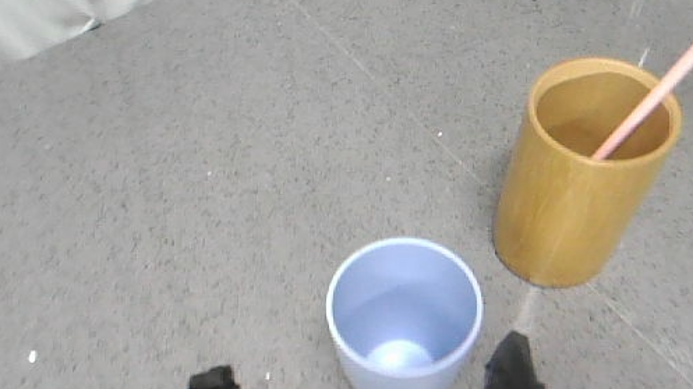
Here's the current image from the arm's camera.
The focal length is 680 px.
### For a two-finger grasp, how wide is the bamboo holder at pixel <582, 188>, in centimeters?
About 7.9 centimeters.

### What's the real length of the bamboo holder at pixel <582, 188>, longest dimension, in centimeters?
About 14.9 centimeters.

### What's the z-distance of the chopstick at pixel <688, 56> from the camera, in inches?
About 12.8 inches.

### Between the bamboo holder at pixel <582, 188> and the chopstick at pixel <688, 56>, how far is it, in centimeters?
About 8.0 centimeters.

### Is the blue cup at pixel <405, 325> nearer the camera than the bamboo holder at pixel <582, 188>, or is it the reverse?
The bamboo holder.

